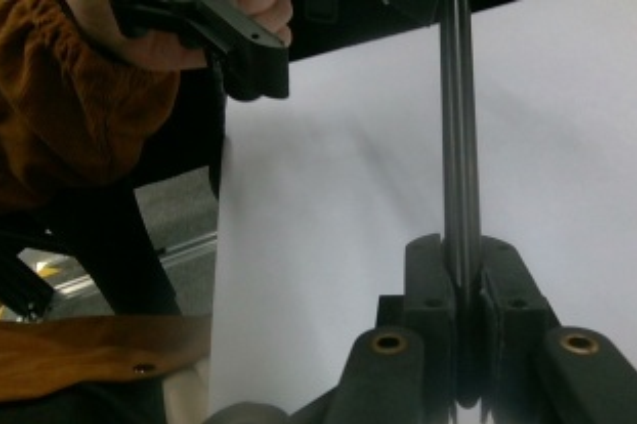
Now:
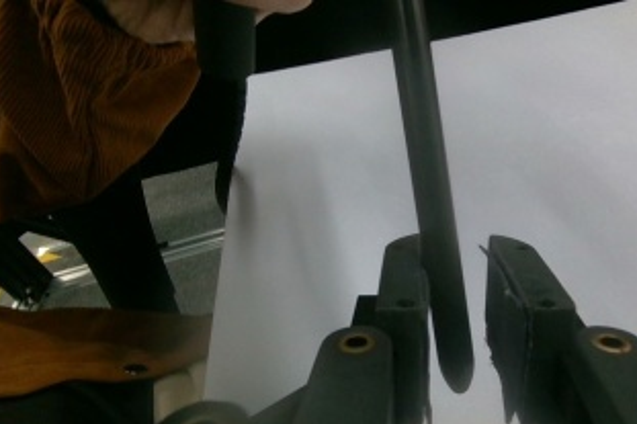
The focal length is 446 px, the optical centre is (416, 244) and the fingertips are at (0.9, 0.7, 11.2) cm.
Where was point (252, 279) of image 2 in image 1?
[247, 275]
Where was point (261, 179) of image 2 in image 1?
[250, 178]
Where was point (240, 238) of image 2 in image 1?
[233, 237]
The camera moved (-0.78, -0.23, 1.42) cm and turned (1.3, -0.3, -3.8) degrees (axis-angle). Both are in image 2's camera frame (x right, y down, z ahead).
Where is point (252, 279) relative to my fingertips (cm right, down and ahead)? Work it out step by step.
In image 1: (247, 275)
Lens distortion: small
Without the rotation = (247, 275) rotated by (-1.3, 0.3, 3.8) degrees = (247, 274)
Shift in x = 247 - 252 = -5 px, too small to triangulate
Estimated depth ≈ 24.2 cm
Right of the camera = (x - centre x) × depth / focal length = (252 - 416) × 24.2 / 446 = -8.9 cm
Down from the camera = (y - centre y) × depth / focal length = (279 - 244) × 24.2 / 446 = 1.9 cm
From the fingertips = (right, down, depth) - fingertips = (-8.9, 1.9, 24.2) - (0.9, 0.7, 11.2) = (-9.8, 1.2, 13.0) cm
Would the fingertips close on that exact spot? no
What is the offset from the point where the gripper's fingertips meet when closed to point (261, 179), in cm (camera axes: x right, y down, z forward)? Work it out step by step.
In image 1: (250, 178)
Lens distortion: small
Without the rotation = (250, 178) rotated by (-1.3, 0.3, 3.8) degrees = (258, 178)
Shift in x = 258 - 261 = -3 px, too small to triangulate
Estimated depth ≈ 31.8 cm
Right of the camera = (x - centre x) × depth / focal length = (261 - 416) × 31.8 / 446 = -11.1 cm
Down from the camera = (y - centre y) × depth / focal length = (179 - 244) × 31.8 / 446 = -4.6 cm
From the fingertips = (right, down, depth) - fingertips = (-11.1, -4.6, 31.8) - (0.9, 0.7, 11.2) = (-12.0, -5.3, 20.6) cm
Would the fingertips close on that exact spot? no
